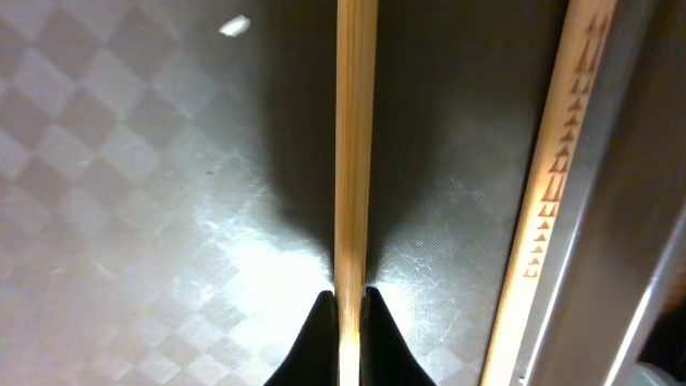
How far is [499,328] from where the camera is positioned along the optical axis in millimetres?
103

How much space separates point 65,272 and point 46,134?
44 millimetres

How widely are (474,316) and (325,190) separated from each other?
2.31 inches

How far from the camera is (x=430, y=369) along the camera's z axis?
0.114 metres

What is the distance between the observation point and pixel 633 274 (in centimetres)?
9.0

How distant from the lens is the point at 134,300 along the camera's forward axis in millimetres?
111

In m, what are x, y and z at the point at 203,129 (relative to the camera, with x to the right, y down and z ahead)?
(-0.035, -0.016, 0.087)

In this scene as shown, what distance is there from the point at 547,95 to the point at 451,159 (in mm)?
25

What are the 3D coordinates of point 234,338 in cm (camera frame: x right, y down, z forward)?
(-3.5, 4.7, 11.5)

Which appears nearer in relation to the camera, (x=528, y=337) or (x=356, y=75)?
(x=356, y=75)

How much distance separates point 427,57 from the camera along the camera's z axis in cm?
7.7

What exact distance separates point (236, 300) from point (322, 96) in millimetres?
67

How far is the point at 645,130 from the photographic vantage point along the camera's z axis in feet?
0.258

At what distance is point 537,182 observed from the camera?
0.278ft

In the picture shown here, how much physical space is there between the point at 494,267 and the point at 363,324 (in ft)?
0.130

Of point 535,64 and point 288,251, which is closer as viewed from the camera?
point 535,64

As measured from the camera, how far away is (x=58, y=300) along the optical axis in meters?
0.113

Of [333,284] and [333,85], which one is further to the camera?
[333,284]

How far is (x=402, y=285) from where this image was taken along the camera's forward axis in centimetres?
10.2

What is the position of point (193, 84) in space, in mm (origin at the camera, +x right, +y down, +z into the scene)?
(-35, -26, 83)
